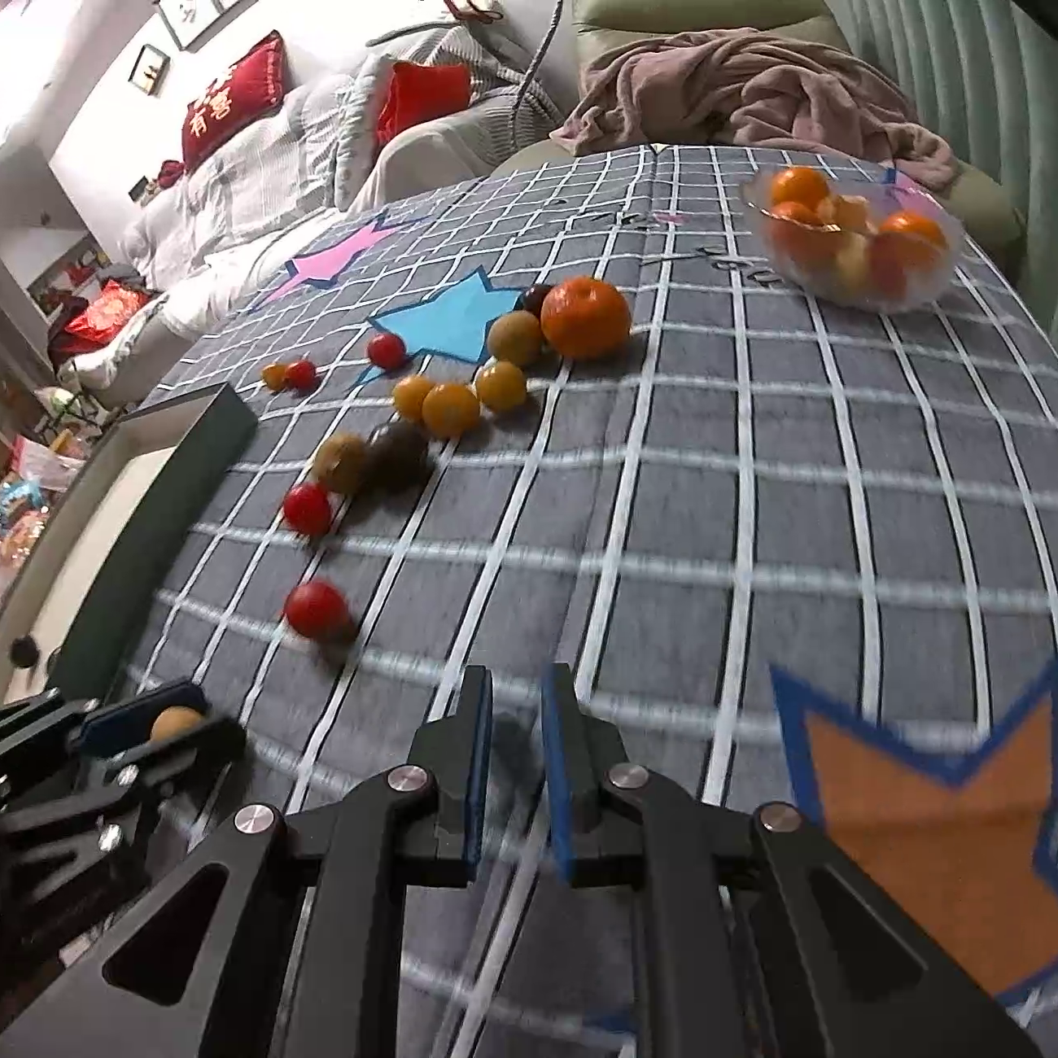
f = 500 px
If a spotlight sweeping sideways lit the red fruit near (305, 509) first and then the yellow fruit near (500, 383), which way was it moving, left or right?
right

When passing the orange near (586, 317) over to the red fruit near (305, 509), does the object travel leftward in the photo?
yes

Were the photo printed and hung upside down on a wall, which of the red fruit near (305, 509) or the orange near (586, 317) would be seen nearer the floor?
the orange

